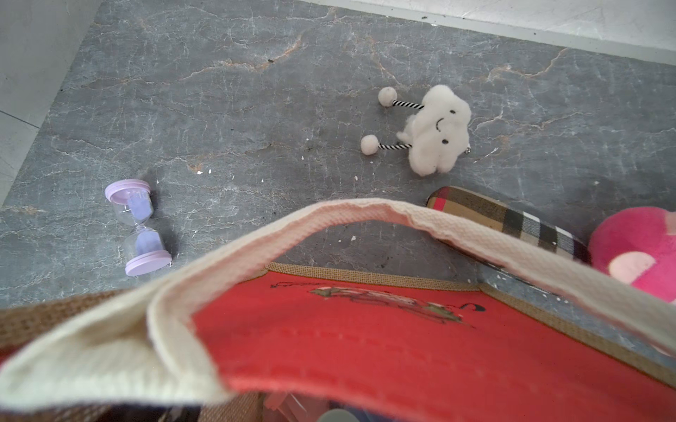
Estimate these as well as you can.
More than 400 millimeters between the camera and the spot at x=312, y=69?
[A] No
[B] Yes
A
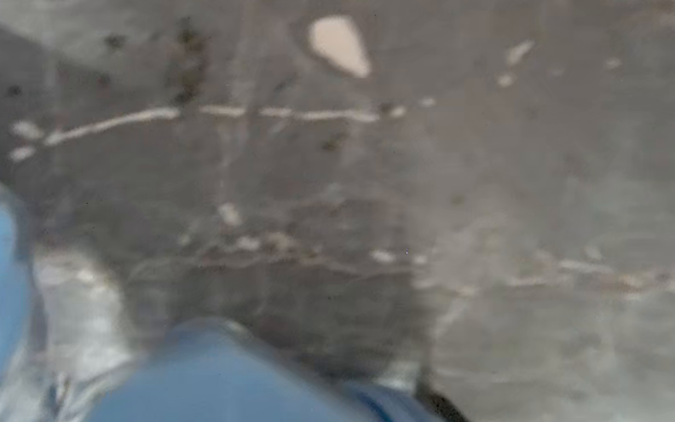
More than 60 millimeters between the camera and the spot at x=298, y=118?
[A] Yes
[B] No
A
